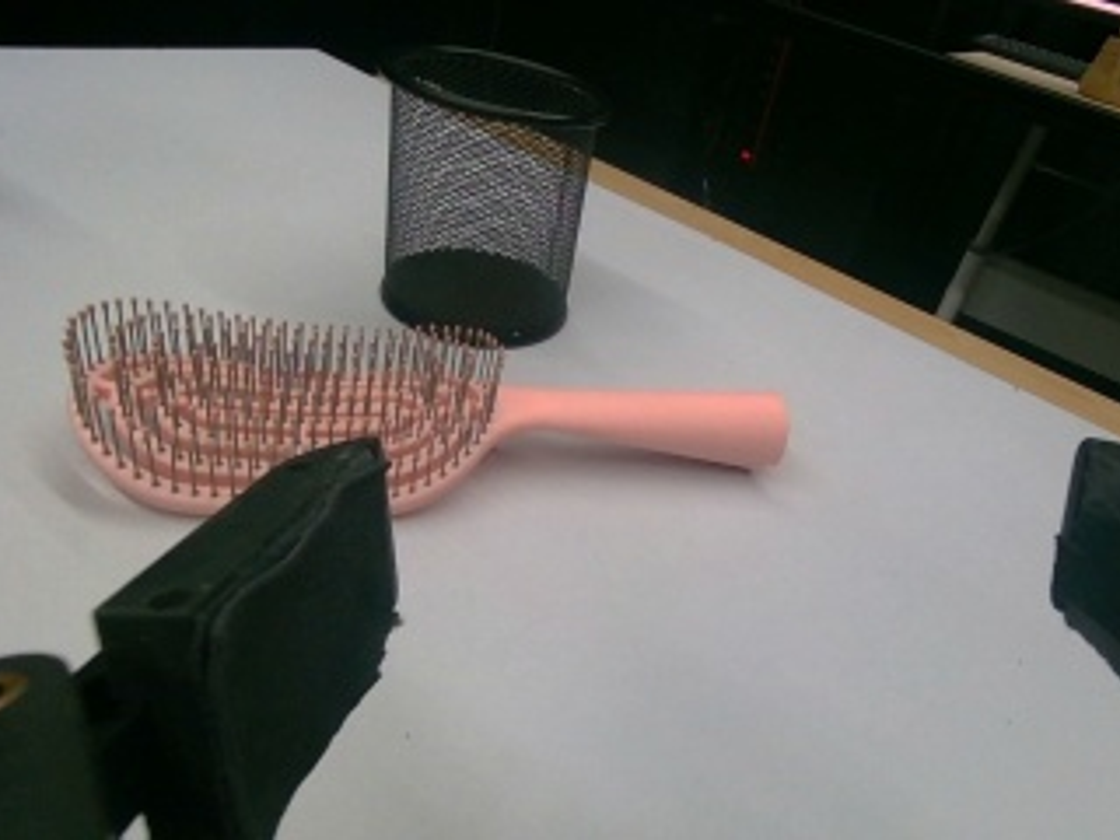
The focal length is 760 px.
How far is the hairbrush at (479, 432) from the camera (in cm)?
23.5
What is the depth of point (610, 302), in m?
0.382
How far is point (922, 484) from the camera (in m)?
0.313
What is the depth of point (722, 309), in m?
0.407
